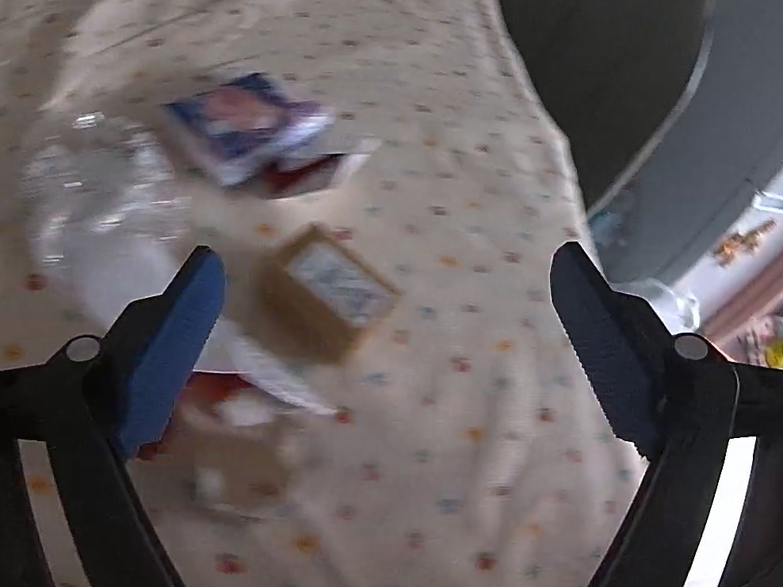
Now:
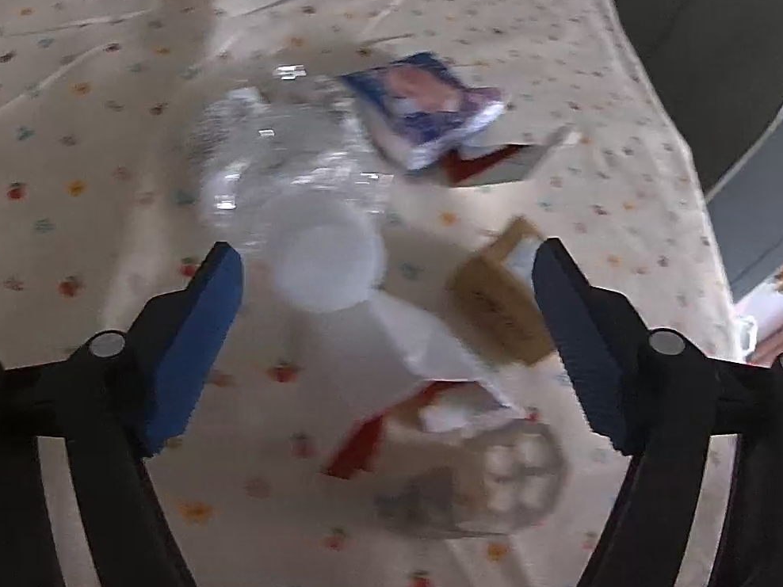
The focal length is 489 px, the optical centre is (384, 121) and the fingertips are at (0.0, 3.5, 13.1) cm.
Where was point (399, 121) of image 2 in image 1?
[211, 142]
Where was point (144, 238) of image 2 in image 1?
out of view
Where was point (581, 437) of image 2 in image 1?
[396, 436]
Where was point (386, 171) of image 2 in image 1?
[185, 194]
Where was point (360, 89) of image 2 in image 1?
[179, 115]
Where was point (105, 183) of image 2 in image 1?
out of view
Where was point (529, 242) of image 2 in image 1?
[319, 247]
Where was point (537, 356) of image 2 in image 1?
[344, 357]
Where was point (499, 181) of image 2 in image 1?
[315, 190]
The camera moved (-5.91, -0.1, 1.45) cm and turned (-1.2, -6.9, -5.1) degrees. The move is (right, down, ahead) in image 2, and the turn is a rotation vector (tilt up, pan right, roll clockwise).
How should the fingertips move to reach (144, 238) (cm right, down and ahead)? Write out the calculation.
Same point in image 1: out of view, so can't triangulate
Depth ≈ 14.8 cm
Right of the camera ≈ -8.1 cm
Down from the camera ≈ 4.0 cm
Offset = (right, down, depth) − fingertips = (-8.1, 4.0, 14.8) − (0.0, 3.5, 13.1) = (-8.1, 0.5, 1.7) cm
Is that point where the fingertips would close? no
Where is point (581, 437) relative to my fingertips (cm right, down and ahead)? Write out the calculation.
Same point in image 1: (396, 436)
Lens distortion: too large to triangulate
Depth ≈ 14.1 cm
Right of the camera ≈ 7.2 cm
Down from the camera ≈ 11.7 cm
Offset = (right, down, depth) − fingertips = (7.2, 11.7, 14.1) − (0.0, 3.5, 13.1) = (7.2, 8.2, 1.0) cm
Is that point where the fingertips would close? no
